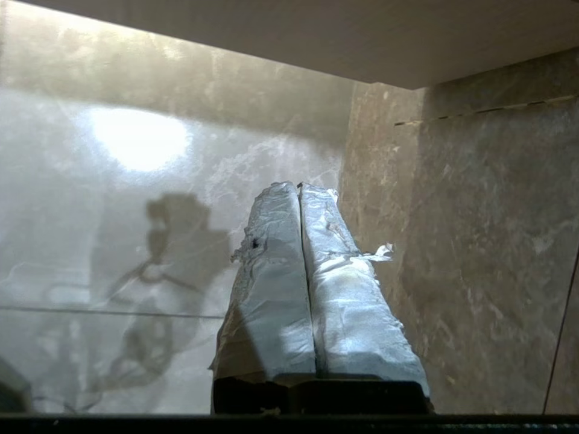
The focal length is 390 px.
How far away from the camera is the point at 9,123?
0.51 metres

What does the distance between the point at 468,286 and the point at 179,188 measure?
42.4 cm

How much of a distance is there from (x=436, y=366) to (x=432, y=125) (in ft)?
0.93

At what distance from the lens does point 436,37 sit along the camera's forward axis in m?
0.34

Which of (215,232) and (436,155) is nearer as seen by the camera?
(436,155)

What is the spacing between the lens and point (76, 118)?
0.54m

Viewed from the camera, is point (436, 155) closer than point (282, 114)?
Yes

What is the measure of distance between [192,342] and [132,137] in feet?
1.15

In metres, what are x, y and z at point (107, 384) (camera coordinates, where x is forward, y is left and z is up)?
(0.612, 0.300, -0.276)

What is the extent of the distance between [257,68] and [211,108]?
10.1 cm

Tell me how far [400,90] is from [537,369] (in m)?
0.38

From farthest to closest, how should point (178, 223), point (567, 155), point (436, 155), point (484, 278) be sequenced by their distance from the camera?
1. point (178, 223)
2. point (436, 155)
3. point (484, 278)
4. point (567, 155)

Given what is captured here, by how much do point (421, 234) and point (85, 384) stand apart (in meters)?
0.56

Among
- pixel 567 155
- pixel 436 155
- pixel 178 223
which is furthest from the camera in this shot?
pixel 178 223

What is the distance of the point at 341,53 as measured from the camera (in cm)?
38.8

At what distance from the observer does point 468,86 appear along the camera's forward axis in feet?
1.44

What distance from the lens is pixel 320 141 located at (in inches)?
26.57

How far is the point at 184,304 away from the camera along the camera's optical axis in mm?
623

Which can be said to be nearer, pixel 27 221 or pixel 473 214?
pixel 473 214

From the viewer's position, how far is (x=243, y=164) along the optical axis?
633 mm

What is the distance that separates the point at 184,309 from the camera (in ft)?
2.05

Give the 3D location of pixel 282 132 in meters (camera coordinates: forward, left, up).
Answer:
(0.650, 0.013, 0.140)

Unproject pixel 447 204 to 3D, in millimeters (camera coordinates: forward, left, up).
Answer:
(450, -178, 14)
